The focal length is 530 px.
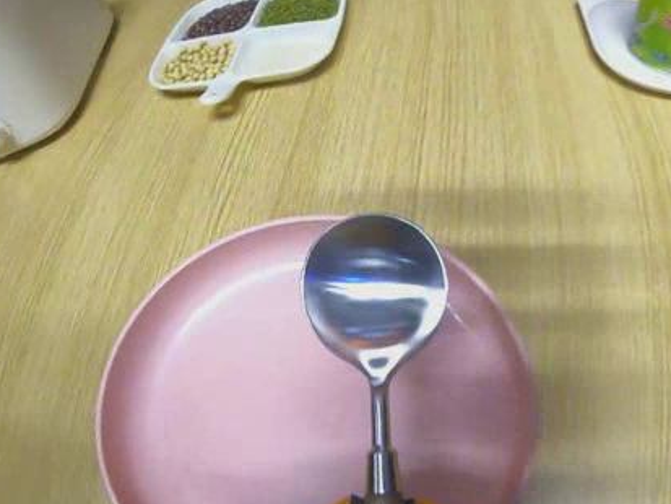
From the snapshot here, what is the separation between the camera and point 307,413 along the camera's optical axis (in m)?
0.248

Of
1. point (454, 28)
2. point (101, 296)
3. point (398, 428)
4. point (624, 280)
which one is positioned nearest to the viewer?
point (398, 428)

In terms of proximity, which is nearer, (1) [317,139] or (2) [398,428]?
(2) [398,428]

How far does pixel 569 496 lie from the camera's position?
204 millimetres

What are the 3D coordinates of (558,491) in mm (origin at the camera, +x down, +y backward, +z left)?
(126, -207, -101)

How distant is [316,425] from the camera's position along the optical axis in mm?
244

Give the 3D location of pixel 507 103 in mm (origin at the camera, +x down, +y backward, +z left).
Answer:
(-122, -348, -118)

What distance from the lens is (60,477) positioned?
0.259 metres

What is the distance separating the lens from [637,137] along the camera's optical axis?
1.010ft

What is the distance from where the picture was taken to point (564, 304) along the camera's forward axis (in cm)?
25.8

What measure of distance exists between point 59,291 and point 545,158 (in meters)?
0.336

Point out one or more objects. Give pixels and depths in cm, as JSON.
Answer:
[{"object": "white toaster", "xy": [2, 60], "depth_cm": 33.6}, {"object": "pink plate", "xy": [220, 417], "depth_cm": 25.4}, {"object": "spoon", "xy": [376, 298], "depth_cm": 15.7}]

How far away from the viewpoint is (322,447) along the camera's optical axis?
23.7 centimetres

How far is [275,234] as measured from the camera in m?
0.284

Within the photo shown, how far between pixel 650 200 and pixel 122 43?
1.744 feet

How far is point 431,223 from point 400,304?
156 millimetres

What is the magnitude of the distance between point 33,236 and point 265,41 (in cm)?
26.2

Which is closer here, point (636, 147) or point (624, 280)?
point (624, 280)
